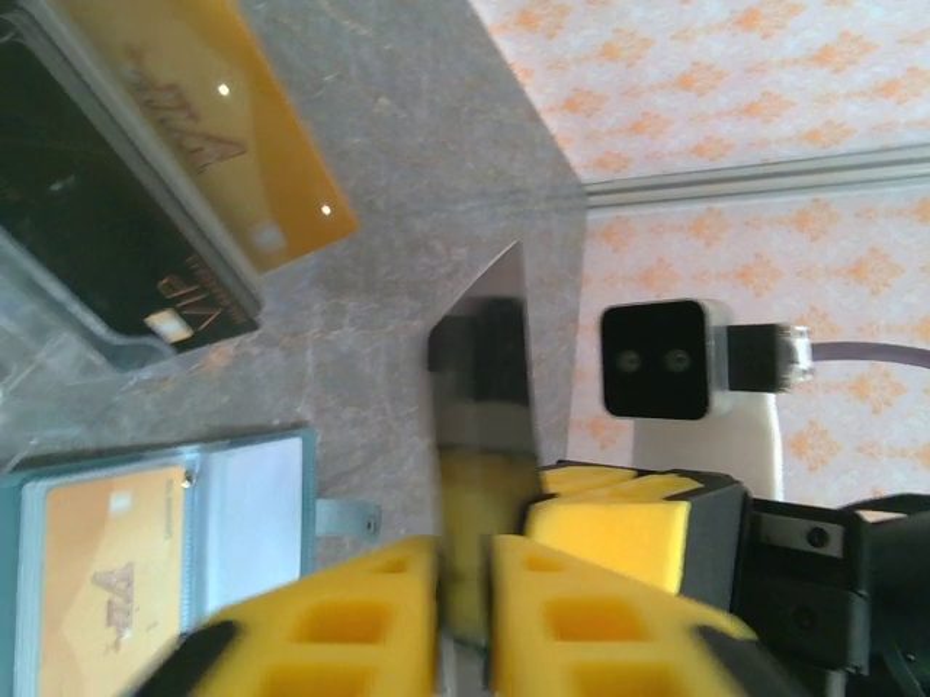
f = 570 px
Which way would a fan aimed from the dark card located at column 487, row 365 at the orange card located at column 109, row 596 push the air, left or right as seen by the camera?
left
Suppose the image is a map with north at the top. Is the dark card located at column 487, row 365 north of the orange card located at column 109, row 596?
yes
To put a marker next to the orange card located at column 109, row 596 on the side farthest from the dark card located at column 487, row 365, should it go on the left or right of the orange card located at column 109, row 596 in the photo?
left
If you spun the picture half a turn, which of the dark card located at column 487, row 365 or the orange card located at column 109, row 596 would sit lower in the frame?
the dark card
